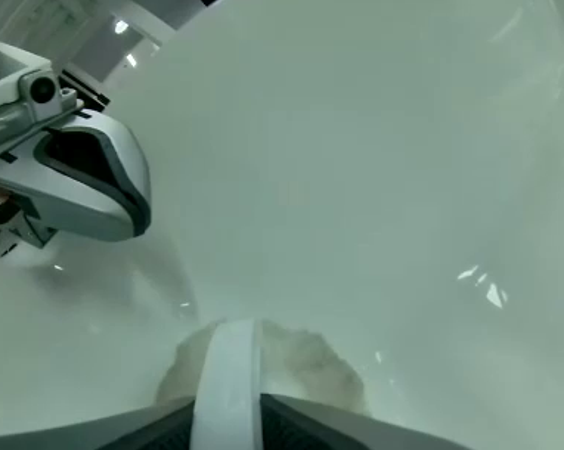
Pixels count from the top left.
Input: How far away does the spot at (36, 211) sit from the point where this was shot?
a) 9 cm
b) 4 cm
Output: a
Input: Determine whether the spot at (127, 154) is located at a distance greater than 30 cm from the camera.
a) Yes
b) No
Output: b
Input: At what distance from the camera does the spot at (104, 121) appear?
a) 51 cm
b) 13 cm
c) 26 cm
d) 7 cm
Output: b
